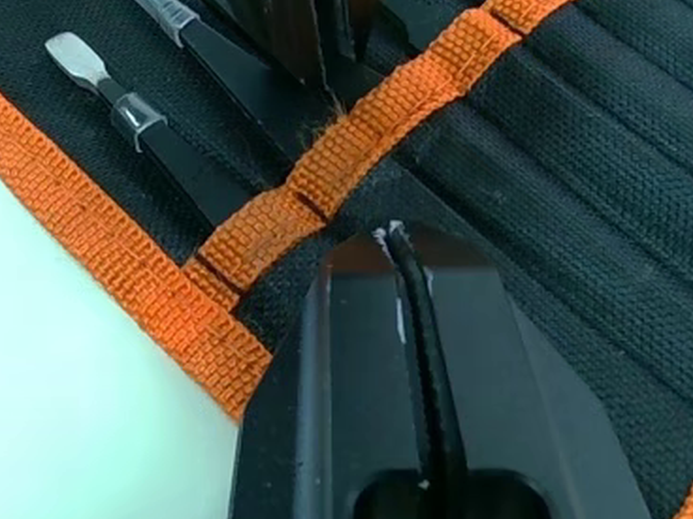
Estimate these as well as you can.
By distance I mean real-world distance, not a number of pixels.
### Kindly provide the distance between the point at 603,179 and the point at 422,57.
About 3.5 cm

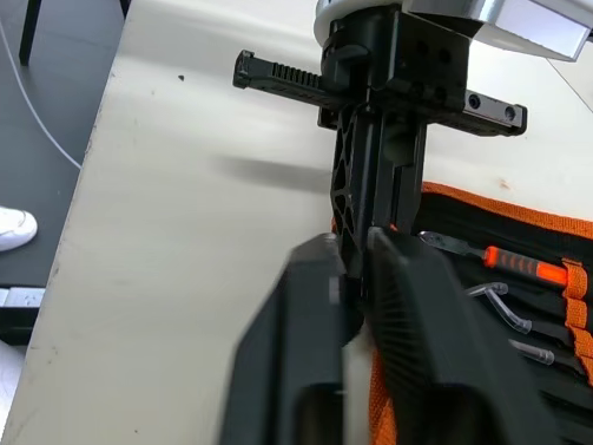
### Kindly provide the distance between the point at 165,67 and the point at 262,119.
About 6.3 cm

